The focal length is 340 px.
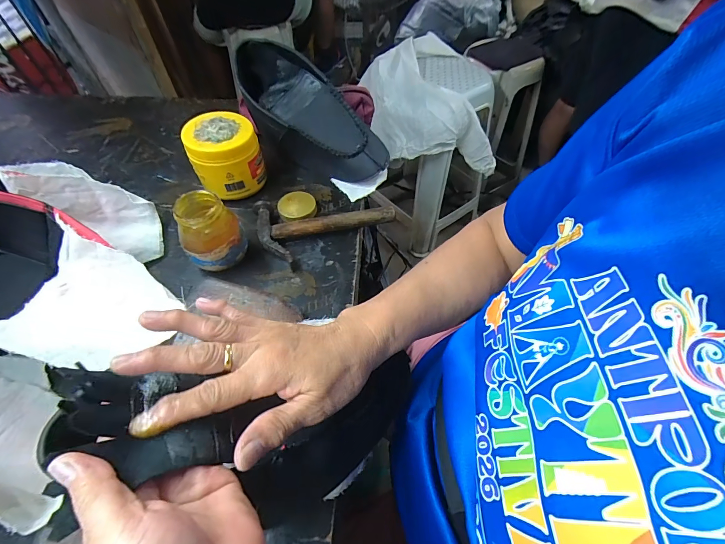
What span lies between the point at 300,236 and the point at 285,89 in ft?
0.772

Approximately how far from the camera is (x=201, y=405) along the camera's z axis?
21.2 centimetres

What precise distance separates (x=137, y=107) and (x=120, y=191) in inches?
13.05

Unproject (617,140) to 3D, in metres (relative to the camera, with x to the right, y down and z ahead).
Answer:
(0.145, -0.075, 0.193)

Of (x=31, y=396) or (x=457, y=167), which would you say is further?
(x=457, y=167)

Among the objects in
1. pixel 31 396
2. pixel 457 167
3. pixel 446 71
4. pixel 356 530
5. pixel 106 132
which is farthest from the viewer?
pixel 457 167

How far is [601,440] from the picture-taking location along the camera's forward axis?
0.539 feet

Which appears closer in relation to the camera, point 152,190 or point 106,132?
point 152,190

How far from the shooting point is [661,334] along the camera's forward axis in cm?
15.3

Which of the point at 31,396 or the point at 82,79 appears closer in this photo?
the point at 31,396

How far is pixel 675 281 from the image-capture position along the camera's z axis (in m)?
0.148

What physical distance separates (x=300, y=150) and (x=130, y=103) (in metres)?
0.411

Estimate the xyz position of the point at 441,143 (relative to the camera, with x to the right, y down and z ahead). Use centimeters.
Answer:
(23.5, -38.2, 100.4)

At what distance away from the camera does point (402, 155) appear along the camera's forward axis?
1026 millimetres

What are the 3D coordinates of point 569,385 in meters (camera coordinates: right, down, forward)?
(0.111, 0.061, 0.182)

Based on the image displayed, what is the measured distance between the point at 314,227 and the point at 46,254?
0.298m

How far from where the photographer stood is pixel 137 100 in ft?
2.181

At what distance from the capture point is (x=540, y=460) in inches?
7.26

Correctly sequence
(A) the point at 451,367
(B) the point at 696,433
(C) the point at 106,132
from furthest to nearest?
(C) the point at 106,132 → (A) the point at 451,367 → (B) the point at 696,433

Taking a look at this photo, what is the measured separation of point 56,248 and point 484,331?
0.440 meters

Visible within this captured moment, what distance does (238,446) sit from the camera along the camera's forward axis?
0.201 metres

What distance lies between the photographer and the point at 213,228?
0.387 metres

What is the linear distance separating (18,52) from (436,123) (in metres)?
1.860
